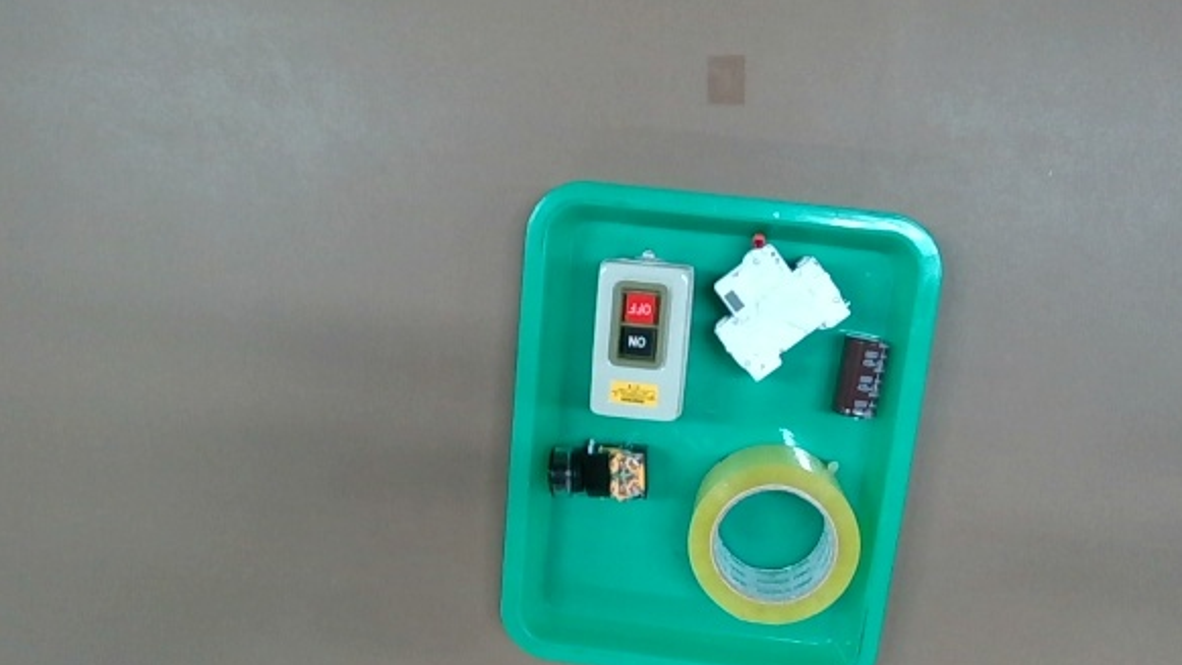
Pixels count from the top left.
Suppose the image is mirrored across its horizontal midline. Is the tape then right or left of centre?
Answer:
right
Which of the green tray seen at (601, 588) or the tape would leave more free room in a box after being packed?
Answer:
the tape
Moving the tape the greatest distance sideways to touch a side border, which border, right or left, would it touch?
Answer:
left
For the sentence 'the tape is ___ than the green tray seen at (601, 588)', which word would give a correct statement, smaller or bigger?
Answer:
smaller
